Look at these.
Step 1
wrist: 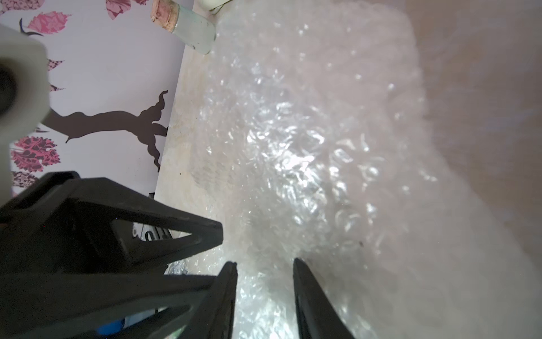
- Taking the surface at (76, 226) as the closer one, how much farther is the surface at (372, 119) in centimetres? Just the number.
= 6.3
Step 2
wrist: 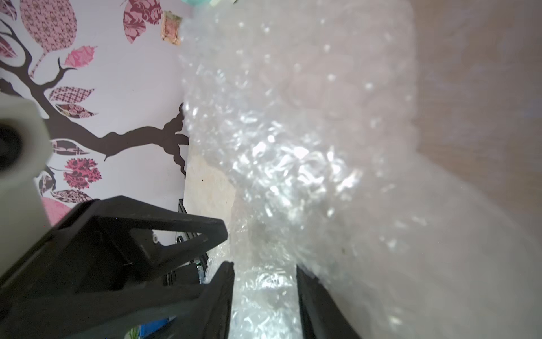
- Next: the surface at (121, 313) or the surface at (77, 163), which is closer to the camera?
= surface at (121, 313)
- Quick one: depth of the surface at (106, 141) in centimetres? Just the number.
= 55.3
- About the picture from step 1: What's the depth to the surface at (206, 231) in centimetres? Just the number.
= 12.5
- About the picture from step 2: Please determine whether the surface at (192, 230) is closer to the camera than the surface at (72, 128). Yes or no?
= yes
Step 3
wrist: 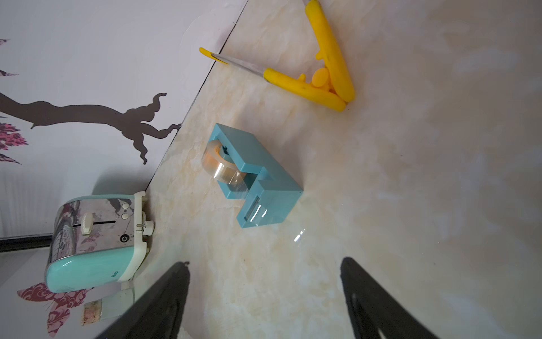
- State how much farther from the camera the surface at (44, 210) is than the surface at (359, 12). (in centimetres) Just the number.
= 42.7
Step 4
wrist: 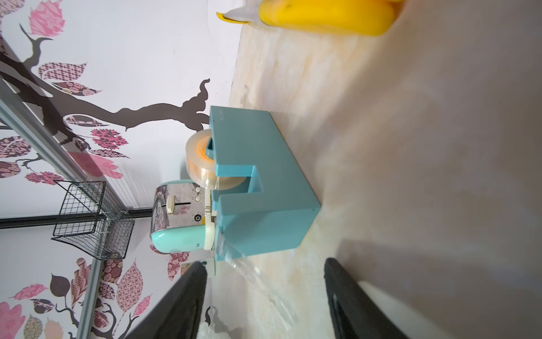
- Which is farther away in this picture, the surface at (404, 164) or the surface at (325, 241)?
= surface at (325, 241)
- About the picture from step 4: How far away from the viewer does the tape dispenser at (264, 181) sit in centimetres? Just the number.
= 11.6
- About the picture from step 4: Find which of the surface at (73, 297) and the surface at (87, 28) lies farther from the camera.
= surface at (73, 297)
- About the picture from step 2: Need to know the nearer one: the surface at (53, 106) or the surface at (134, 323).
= surface at (134, 323)
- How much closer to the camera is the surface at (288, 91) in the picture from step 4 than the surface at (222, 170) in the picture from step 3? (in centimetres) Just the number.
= 3.9
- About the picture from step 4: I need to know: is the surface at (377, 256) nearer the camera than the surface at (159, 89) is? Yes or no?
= yes
